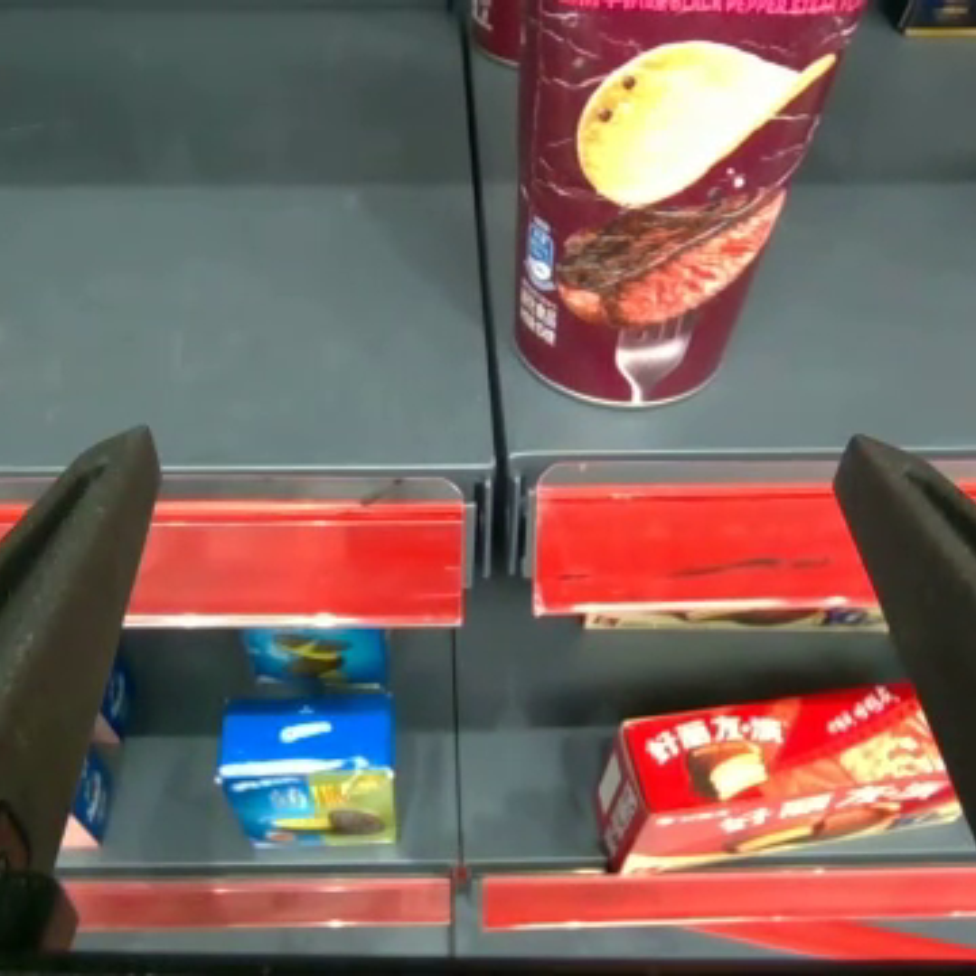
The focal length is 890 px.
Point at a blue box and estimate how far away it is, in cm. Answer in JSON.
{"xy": [302, 771], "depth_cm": 45.2}
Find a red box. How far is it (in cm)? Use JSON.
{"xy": [736, 782], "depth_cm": 47.0}
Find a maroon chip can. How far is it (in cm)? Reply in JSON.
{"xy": [676, 85], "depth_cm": 18.3}
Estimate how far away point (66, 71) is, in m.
0.37
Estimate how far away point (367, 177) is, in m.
0.32
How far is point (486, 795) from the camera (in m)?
0.56
